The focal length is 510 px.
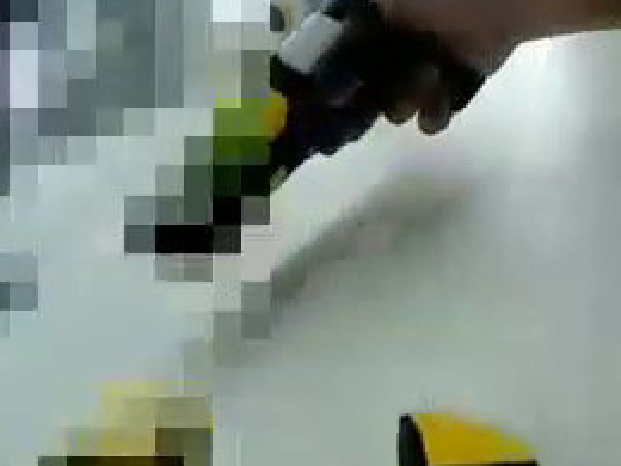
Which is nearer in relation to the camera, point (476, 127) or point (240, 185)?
point (240, 185)

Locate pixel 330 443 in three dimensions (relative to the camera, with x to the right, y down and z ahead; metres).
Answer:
(0.008, 0.076, 0.172)

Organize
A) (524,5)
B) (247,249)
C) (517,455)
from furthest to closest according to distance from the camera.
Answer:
(247,249)
(524,5)
(517,455)

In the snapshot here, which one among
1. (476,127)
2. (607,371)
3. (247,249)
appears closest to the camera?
(607,371)

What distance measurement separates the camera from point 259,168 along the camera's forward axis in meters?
0.254

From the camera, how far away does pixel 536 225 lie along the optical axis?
0.256 m

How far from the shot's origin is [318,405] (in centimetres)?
19.1

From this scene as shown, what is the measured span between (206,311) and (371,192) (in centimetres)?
15.0

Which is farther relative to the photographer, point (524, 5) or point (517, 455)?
point (524, 5)

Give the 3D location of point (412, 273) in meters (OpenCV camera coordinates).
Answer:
(0.052, 0.021, 0.255)

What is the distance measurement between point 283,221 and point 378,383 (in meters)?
0.182

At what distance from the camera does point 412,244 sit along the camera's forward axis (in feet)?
0.917

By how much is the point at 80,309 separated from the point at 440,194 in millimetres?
252

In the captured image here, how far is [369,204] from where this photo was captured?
34.3 centimetres

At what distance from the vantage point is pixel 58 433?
0.203 meters

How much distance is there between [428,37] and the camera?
27.8cm

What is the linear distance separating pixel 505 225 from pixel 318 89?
127 mm

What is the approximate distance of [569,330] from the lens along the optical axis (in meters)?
0.183

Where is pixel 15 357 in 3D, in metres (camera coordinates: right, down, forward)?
(-0.182, 0.083, 0.271)

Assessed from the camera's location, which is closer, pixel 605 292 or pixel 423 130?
pixel 605 292

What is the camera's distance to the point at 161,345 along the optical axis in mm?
254

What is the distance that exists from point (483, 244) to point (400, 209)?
76 mm

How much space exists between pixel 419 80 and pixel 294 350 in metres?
0.168
